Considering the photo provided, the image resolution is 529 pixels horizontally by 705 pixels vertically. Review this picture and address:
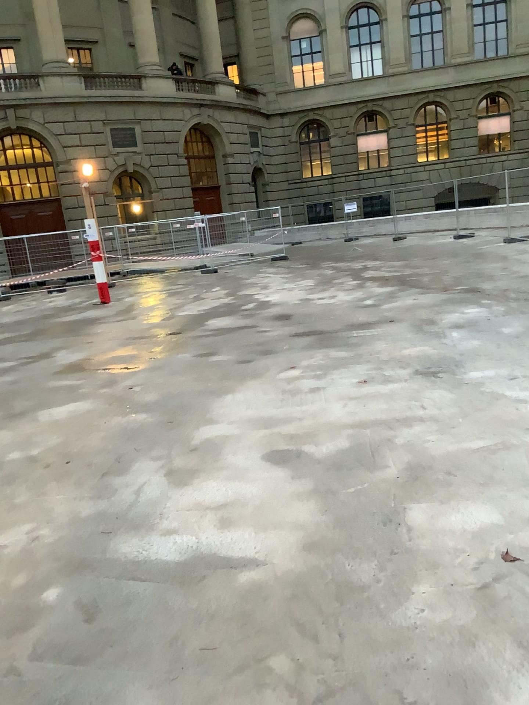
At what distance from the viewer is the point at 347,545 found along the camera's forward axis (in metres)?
2.60

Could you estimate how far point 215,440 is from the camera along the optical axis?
156 inches

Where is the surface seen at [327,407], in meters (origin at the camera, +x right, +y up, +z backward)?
(0.48, -0.47, -4.34)

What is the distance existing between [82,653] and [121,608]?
0.25 meters

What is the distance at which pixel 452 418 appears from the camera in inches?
150

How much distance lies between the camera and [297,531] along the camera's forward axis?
2.76 metres

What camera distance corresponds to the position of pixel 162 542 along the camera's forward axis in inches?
111

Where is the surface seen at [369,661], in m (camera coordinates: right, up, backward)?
(0.36, -1.06, -1.96)

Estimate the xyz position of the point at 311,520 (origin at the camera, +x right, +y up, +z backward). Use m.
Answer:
(0.23, -0.85, -2.84)

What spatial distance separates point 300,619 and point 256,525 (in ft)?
2.28

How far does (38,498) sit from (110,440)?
0.80 m

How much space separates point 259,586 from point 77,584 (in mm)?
827

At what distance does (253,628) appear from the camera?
86.1 inches

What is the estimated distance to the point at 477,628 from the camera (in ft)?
6.68

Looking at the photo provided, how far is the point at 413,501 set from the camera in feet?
9.41

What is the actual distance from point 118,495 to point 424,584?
5.90 feet

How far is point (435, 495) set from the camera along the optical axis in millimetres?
2887
